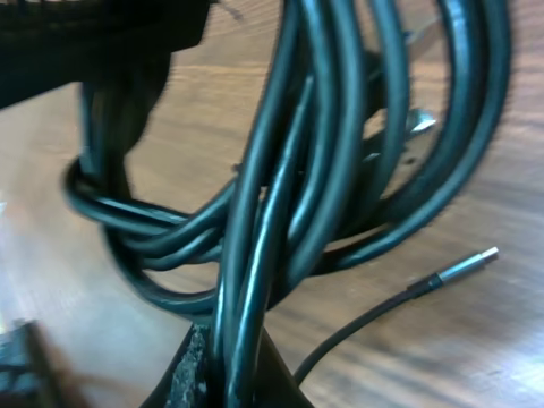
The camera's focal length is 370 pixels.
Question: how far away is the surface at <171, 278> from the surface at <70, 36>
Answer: Around 24.6 cm.

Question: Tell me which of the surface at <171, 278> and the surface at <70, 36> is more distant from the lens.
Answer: The surface at <171, 278>.

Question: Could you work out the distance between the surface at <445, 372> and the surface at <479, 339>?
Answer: Around 2.1 cm.

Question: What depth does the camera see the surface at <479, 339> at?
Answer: Around 17.1 cm.

